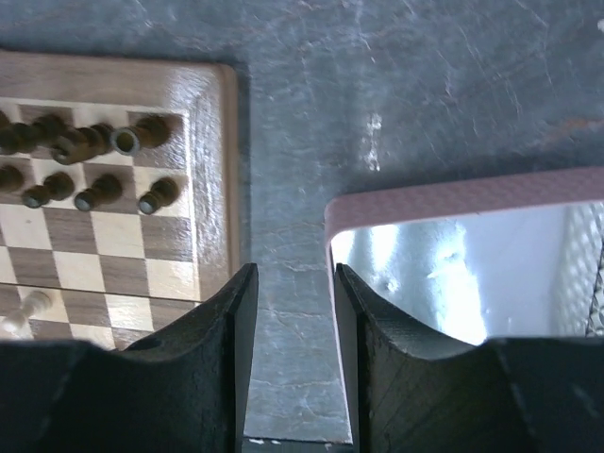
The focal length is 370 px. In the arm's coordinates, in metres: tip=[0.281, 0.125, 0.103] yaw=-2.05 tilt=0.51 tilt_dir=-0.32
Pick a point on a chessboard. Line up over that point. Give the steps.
Chessboard: at (120, 263)
Where the gripper would land: (308, 201)
Offset right in the picture ≈ -0.118 m
Offset up in the picture ≈ -0.034 m
Picture right, in the arm's axes = (cos(yaw), sin(yaw)) = (cos(-2.05), sin(-2.05)) = (-0.461, -0.887)
Picture up, in the arm's axes = (-sin(yaw), cos(yaw)) = (0.887, -0.461)
Move = offset right * picture right + offset up * picture up = -0.118 * (-0.461, -0.887) + (-0.034) * (0.887, -0.461) = (0.024, 0.120) m
Goal = tip + move = (0.281, 0.125) + (0.024, 0.120) = (0.305, 0.245) m
Length of the move = sqrt(0.024^2 + 0.120^2) = 0.122 m
Lined up before moving (within 0.02 m)? 0.122 >= 0.02, so no
